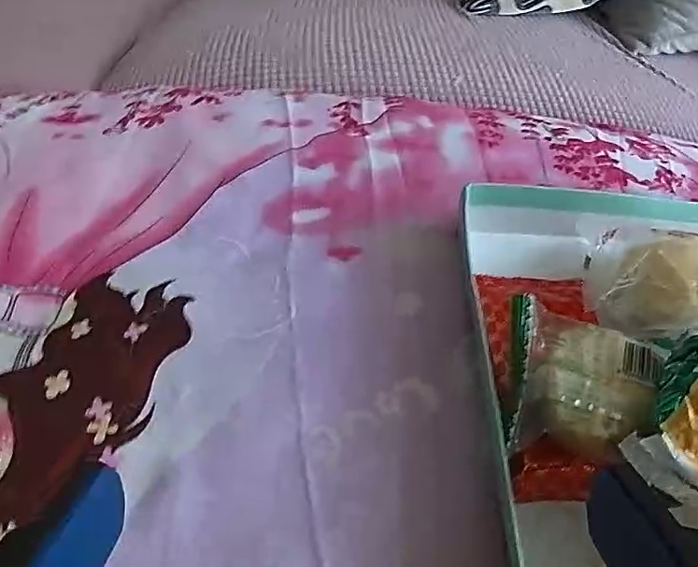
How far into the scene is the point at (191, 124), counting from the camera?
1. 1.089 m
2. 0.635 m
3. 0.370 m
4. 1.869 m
3

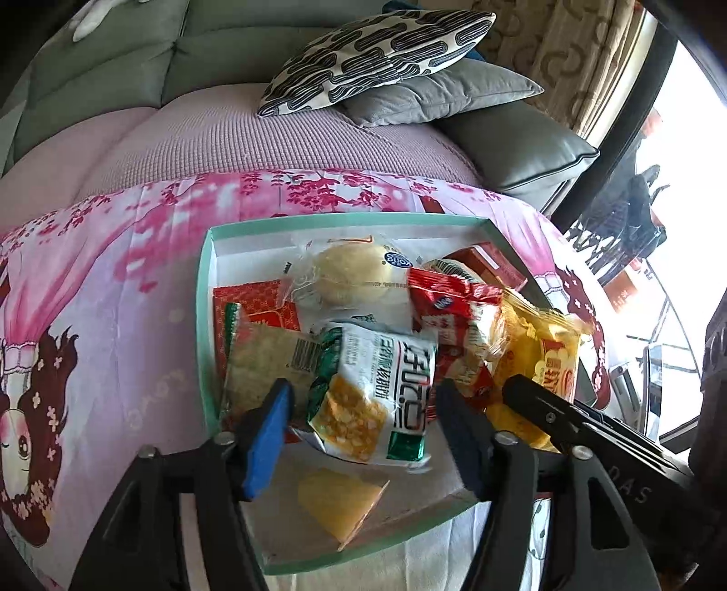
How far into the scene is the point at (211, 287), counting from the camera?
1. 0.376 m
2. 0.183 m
2

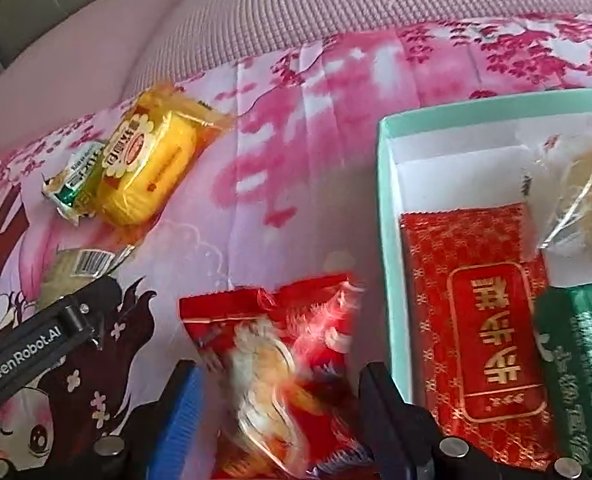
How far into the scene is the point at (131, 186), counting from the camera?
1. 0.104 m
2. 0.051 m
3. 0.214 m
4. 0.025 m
3

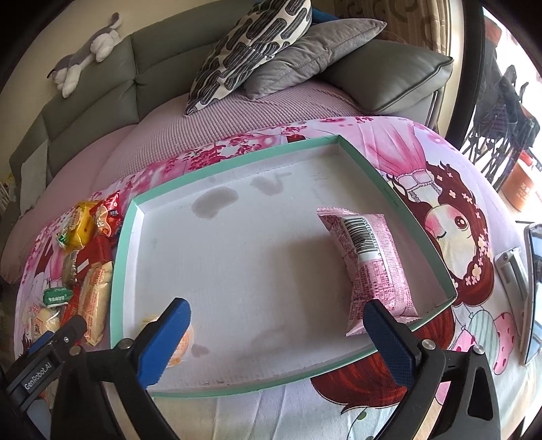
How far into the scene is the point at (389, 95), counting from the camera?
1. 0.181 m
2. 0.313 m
2

